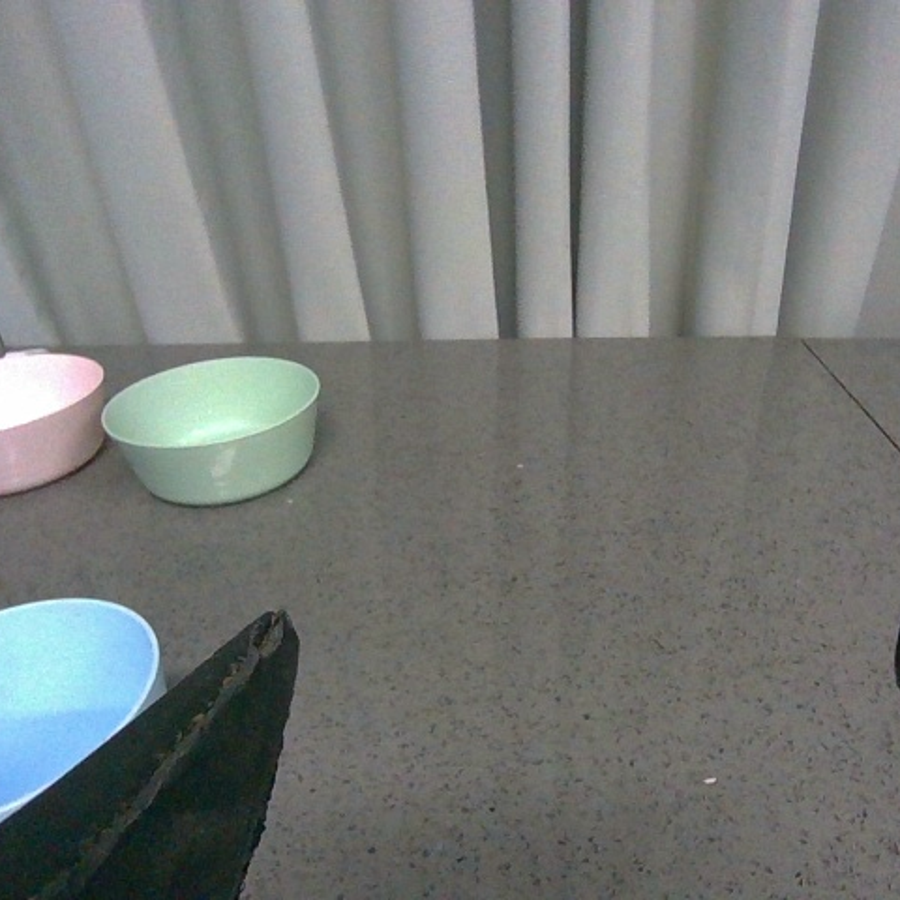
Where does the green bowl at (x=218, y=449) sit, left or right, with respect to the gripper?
left
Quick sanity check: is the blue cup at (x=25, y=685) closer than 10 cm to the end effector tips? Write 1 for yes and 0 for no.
0
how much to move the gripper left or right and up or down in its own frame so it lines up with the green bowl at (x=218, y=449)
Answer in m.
left: 0.161 m, then down: 0.116 m
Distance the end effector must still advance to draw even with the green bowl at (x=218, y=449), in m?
0.255 m
